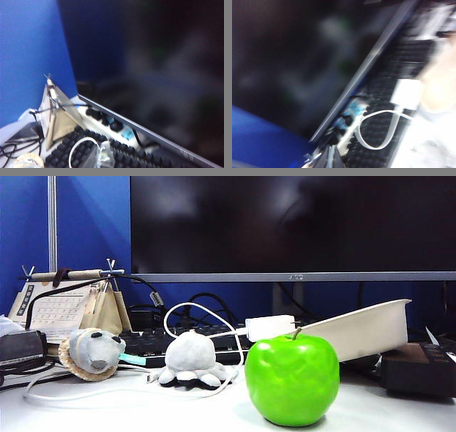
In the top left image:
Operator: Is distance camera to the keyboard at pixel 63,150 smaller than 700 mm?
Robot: yep
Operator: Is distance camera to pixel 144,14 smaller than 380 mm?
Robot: yep
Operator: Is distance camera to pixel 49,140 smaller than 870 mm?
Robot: yep
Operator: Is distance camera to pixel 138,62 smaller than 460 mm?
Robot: yep
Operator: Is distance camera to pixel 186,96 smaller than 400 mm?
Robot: yep
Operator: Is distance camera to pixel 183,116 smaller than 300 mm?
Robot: yep
